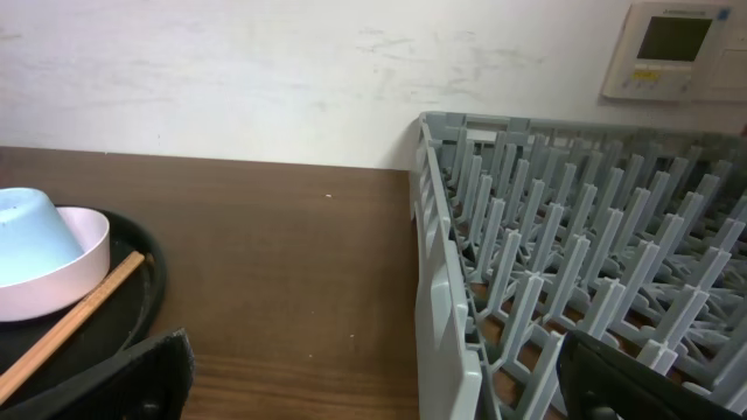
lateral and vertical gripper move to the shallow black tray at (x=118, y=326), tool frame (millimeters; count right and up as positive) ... [-208, -144]
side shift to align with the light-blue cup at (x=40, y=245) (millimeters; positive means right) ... -266
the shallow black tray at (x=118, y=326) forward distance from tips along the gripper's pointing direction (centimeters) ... 17
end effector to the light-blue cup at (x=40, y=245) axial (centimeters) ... 19
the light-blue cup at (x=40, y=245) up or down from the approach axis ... down
